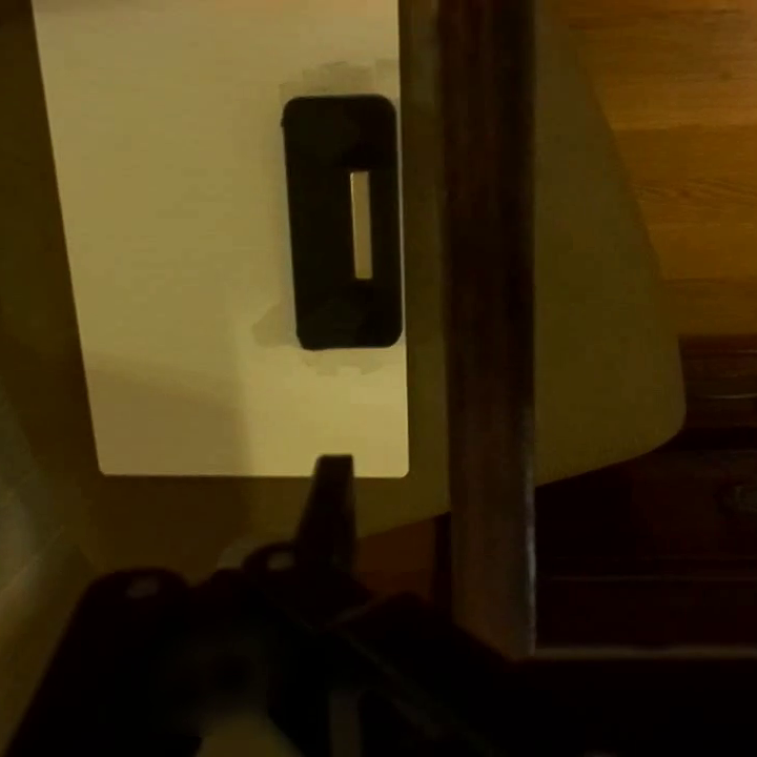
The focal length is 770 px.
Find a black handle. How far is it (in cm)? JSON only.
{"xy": [340, 129], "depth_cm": 40.4}
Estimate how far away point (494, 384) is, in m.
0.161
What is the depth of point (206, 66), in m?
0.414
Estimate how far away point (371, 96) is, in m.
0.412
